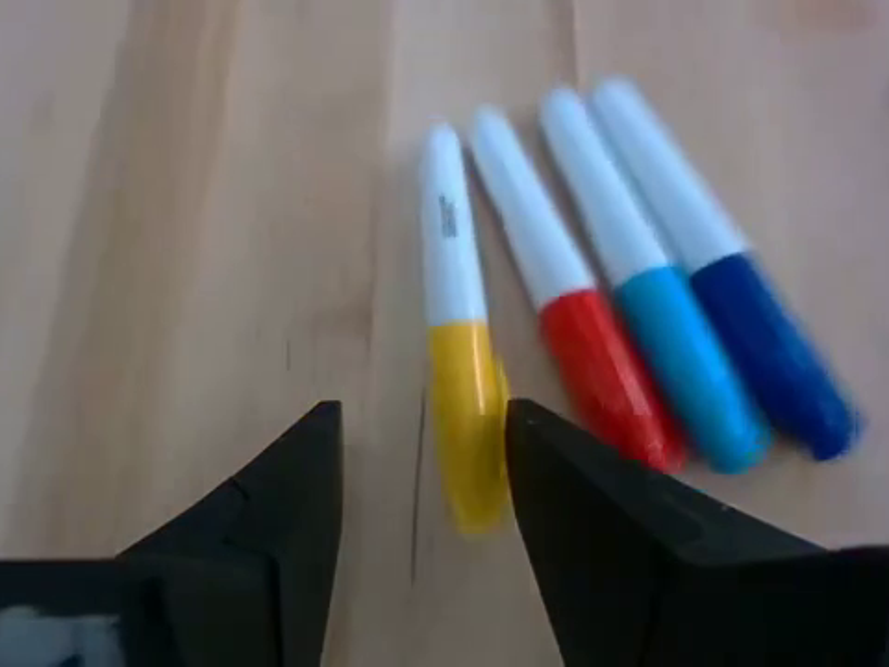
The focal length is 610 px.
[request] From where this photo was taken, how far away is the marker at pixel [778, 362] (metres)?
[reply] 0.105 m
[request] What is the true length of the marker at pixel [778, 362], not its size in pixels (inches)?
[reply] 3.6 in
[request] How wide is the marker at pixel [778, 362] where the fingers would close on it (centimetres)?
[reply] 1.2 cm
